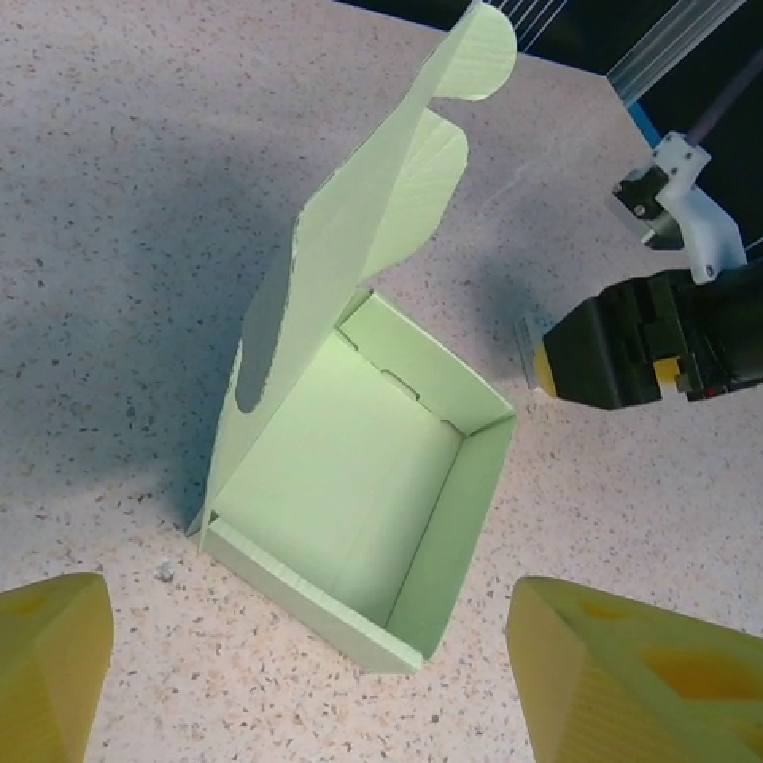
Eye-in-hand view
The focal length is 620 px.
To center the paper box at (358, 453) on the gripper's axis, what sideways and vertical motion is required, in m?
right 0.025 m; down 0.107 m

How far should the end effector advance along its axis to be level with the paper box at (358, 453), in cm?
about 20.2 cm

